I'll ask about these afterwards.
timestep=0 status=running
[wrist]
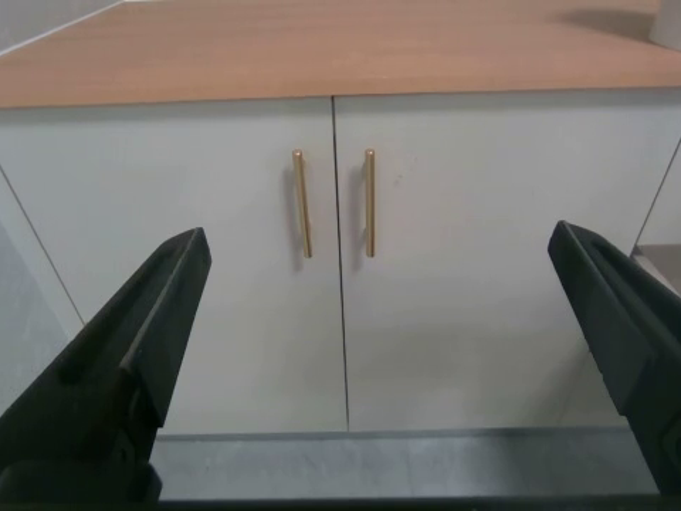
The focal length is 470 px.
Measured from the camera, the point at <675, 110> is 51.8 cm away.
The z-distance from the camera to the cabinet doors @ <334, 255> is 64.2 cm.
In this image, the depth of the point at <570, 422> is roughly 90.0 cm.
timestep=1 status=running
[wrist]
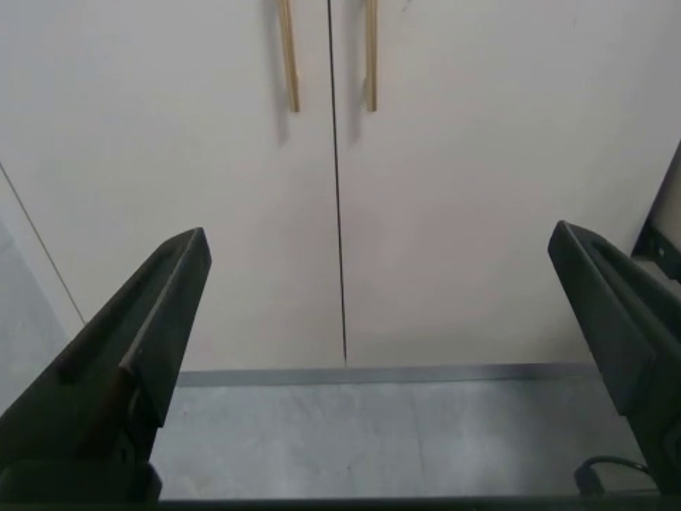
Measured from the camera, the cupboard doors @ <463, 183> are 57.8 cm away.
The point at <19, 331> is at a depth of 62.9 cm.
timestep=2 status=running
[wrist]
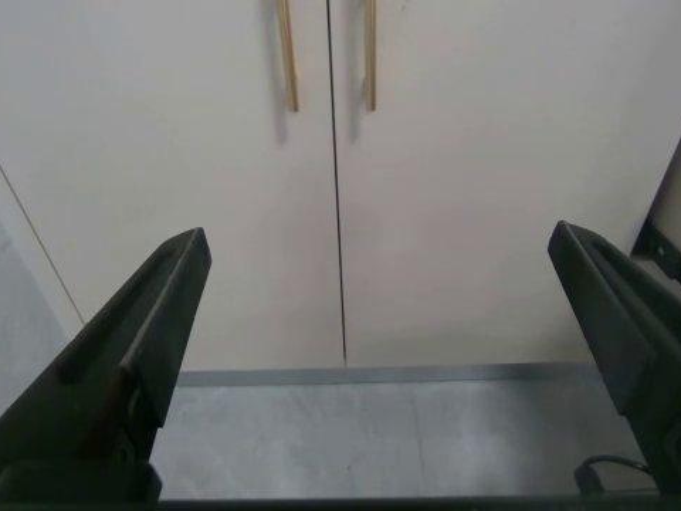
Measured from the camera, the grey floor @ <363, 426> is 81.3 cm away.
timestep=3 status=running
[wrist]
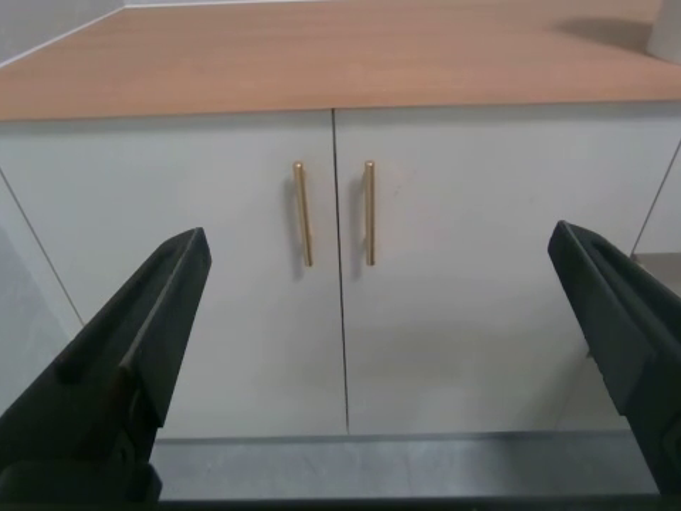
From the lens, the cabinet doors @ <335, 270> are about 65.6 cm away.
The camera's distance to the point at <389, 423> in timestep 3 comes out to 89.6 cm.
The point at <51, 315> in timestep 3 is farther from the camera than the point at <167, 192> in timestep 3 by 12.3 cm.
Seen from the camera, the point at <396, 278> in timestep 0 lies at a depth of 66.8 cm.
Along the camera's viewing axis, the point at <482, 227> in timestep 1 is 62.0 cm out.
